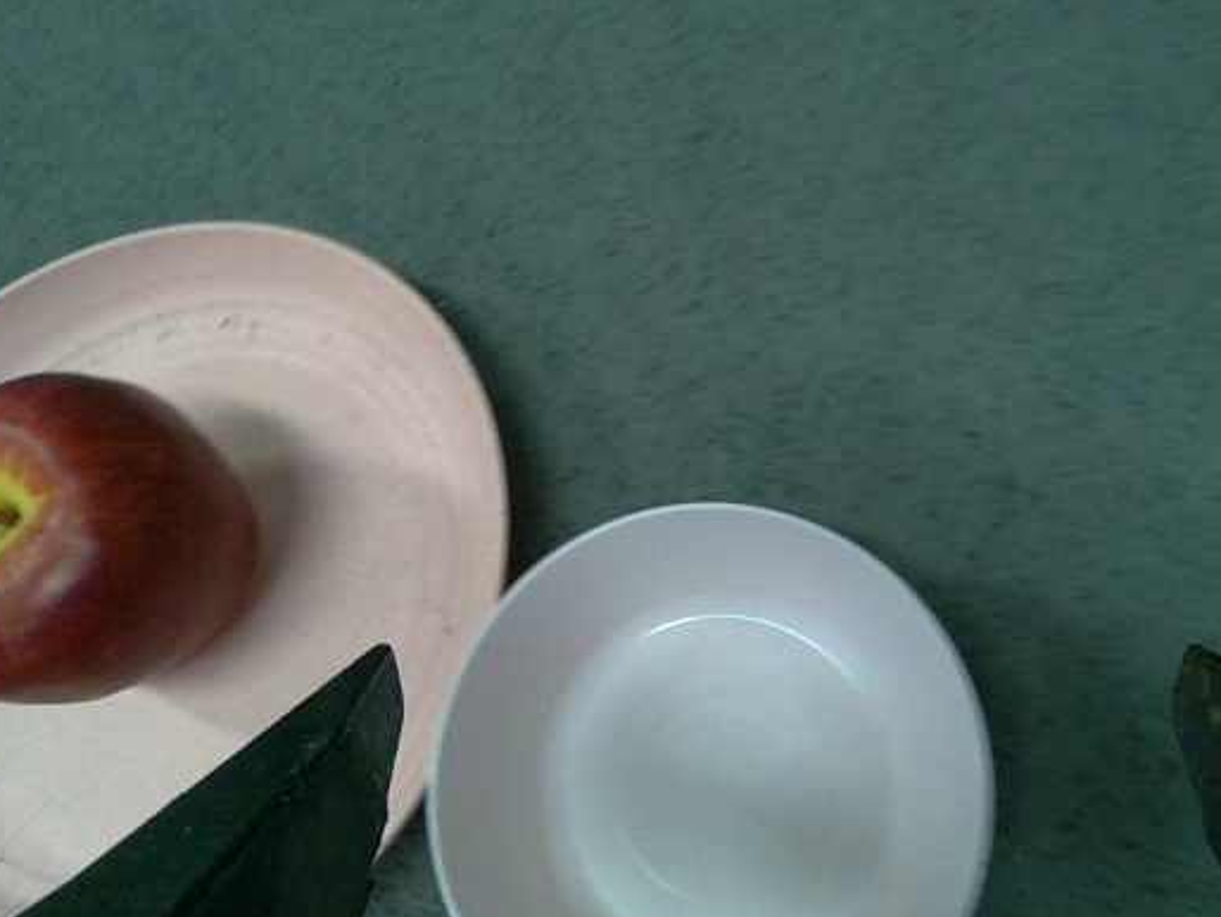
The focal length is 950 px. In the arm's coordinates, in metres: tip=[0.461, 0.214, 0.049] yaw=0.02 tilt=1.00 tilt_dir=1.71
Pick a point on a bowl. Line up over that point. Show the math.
Bowl: at (713, 789)
Spot straight below the gripper: (820, 819)
Offset right in the image ≈ -0.027 m
Offset up in the image ≈ 0.008 m
Image right, in the arm's axes = (cos(yaw), sin(yaw)) = (cos(0.02), sin(0.02)) = (1.000, 0.020)
Image up, in the arm's axes = (-sin(yaw), cos(yaw)) = (-0.020, 1.000)
Move = offset right * image right + offset up * image up = -0.027 * (1.000, 0.020) + 0.008 * (-0.020, 1.000) = (-0.027, 0.007) m
New position = tip + move = (0.461, 0.214) + (-0.027, 0.007) = (0.434, 0.221) m
Distance to move = sqrt((-0.027)^2 + 0.007^2) = 0.028 m
Already lined up (within 0.02 m)? 0.028 >= 0.02, so no
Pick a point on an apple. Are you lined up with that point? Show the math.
Apple: at (89, 519)
Spot straight below the gripper: (820, 819)
Offset right in the image ≈ -0.157 m
Offset up in the image ≈ 0.055 m
Image right, in the arm's axes = (cos(yaw), sin(yaw)) = (cos(0.02), sin(0.02)) = (1.000, 0.020)
Image up, in the arm's axes = (-sin(yaw), cos(yaw)) = (-0.020, 1.000)
Move = offset right * image right + offset up * image up = -0.157 * (1.000, 0.020) + 0.055 * (-0.020, 1.000) = (-0.158, 0.052) m
New position = tip + move = (0.461, 0.214) + (-0.158, 0.052) = (0.303, 0.266) m
Distance to move = sqrt((-0.158)^2 + 0.052^2) = 0.166 m
Lined up (within 0.02 m)? 0.166 >= 0.02, so no
